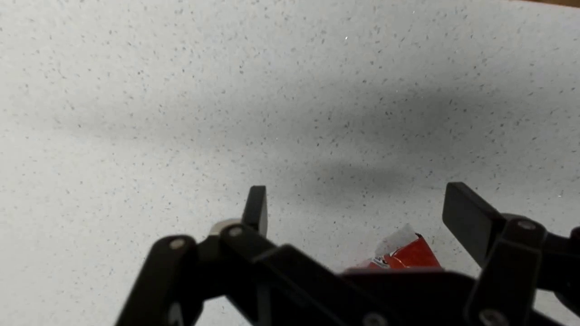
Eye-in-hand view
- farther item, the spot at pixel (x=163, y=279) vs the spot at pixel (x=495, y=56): the spot at pixel (x=495, y=56)
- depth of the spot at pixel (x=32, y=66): 28.1 centimeters
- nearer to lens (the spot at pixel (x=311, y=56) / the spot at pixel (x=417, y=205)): the spot at pixel (x=311, y=56)
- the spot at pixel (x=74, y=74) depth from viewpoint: 28.0 centimeters
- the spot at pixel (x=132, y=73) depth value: 27.7 centimeters
